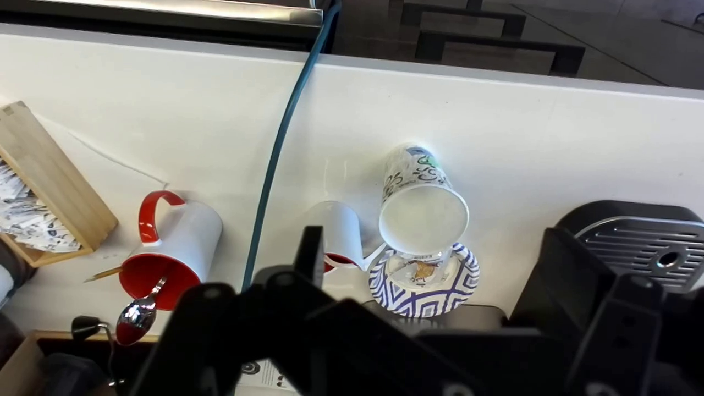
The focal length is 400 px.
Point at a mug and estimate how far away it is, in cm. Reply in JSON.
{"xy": [189, 237], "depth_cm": 46.1}
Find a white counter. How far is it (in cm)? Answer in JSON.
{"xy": [137, 93], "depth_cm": 43.8}
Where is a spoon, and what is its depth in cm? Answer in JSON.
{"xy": [137, 314], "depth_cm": 44.0}
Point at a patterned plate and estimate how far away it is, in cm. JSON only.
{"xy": [418, 304], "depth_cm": 57.7}
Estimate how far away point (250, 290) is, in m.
0.118
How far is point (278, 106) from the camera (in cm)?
44.4
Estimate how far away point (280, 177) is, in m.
0.495
